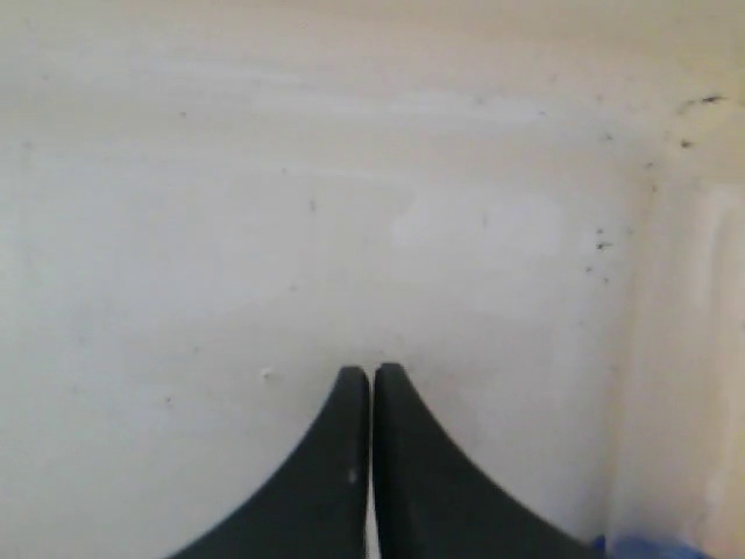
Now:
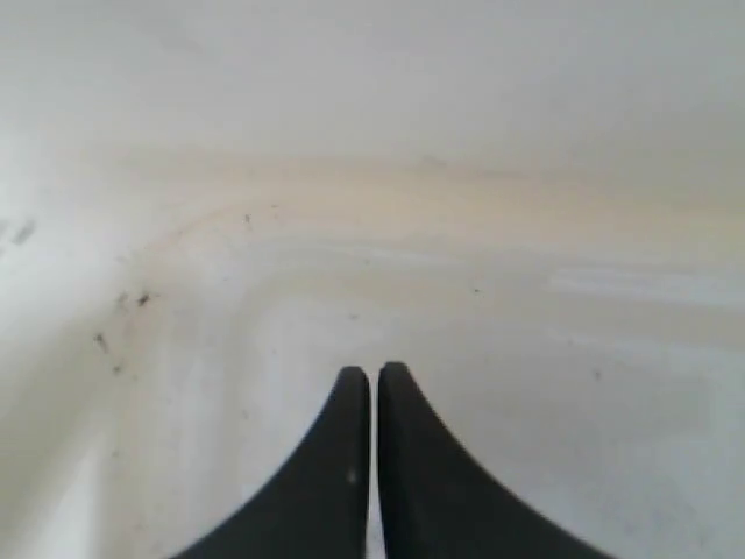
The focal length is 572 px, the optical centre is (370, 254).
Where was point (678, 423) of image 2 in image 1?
[361, 273]
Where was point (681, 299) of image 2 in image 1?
[359, 142]
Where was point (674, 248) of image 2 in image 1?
[350, 85]
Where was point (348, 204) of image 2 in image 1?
out of view
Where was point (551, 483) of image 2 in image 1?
[237, 352]
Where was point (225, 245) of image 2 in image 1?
out of view
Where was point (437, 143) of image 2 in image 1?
out of view
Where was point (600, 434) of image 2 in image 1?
[285, 294]
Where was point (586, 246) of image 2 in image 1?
[259, 84]
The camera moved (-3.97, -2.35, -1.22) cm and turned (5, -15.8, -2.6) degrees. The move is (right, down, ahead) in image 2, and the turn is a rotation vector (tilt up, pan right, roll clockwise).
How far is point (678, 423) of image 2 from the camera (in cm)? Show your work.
Same point in image 1: (361, 273)
Lens distortion: small
With the camera's turn undone = (361, 273) rotated by (-5, 15.8, 2.6) degrees = (521, 328)
Disparity in x = 521 − 678 = -157 px
Pixels from centre = 521 − 370 = 151 px
Depth = (focal length × move right − pixels from centre × move ahead) ÷ disparity = (572 × (-3.97) − 151 × (-1.22)) ÷ (-157) = (-2270.84 − (-184.22)) ÷ (-157) = -2086.62 ÷ (-157) = 13.3 cm
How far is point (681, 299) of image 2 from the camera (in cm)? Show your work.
Same point in image 1: (359, 142)
Lens distortion: small
With the camera's turn undone = (359, 142) rotated by (-5, 15.8, 2.6) degrees = (523, 194)
Disparity in x = 523 − 681 = -158 px
Pixels from centre = 523 − 370 = 153 px
Depth = (focal length × move right − pixels from centre × move ahead) ÷ disparity = (572 × (-3.97) − 153 × (-1.22)) ÷ (-158) = (-2270.84 − (-186.66)) ÷ (-158) = -2084.18 ÷ (-158) = 13.2 cm
